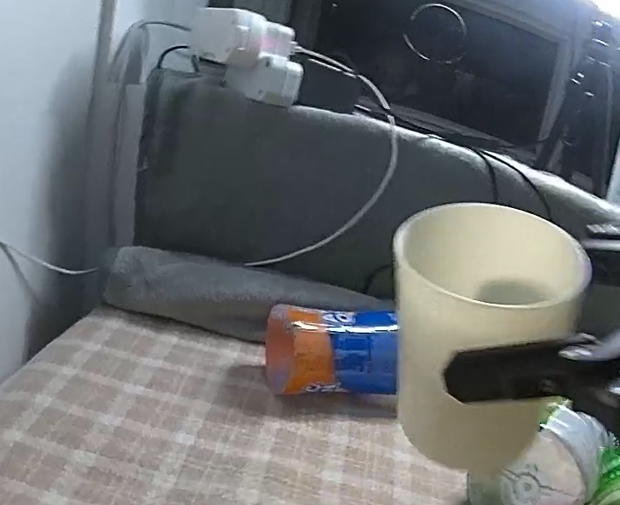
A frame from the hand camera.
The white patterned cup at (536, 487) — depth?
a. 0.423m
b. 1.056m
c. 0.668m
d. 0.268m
d. 0.268m
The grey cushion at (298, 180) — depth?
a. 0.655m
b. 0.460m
b. 0.460m
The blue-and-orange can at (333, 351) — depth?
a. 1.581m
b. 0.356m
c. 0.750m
b. 0.356m
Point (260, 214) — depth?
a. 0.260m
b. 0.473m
b. 0.473m
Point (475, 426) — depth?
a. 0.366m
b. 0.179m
b. 0.179m
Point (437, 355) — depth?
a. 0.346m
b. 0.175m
b. 0.175m
